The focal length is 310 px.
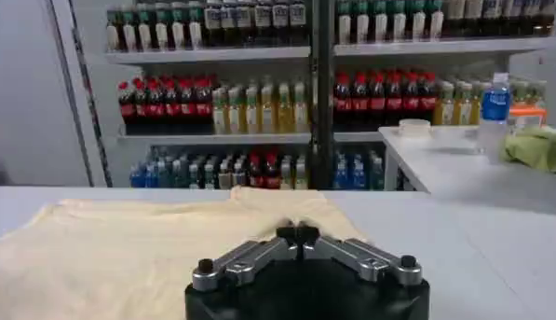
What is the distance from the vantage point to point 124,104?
140.9cm

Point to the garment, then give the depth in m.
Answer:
(128, 261), 0.423 m

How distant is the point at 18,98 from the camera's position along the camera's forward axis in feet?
6.918

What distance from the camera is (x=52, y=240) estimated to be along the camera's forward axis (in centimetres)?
48.5

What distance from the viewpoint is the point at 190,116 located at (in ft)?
4.571

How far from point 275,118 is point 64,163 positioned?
1.720 m

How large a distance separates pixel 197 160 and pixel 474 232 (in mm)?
1284

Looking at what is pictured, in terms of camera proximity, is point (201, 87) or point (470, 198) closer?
point (470, 198)

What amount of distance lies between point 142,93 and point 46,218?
943 millimetres

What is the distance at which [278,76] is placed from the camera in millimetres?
1605

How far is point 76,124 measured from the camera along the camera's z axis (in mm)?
2090

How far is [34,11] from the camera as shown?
6.352 ft

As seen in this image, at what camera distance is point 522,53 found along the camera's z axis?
1425mm

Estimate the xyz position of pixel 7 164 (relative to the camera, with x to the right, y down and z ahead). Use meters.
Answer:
(-1.930, 0.034, 2.260)

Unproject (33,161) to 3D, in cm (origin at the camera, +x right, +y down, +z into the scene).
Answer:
(-173.3, 1.4, 222.9)

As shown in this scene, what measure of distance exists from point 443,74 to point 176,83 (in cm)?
125.9

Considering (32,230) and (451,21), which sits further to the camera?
(451,21)
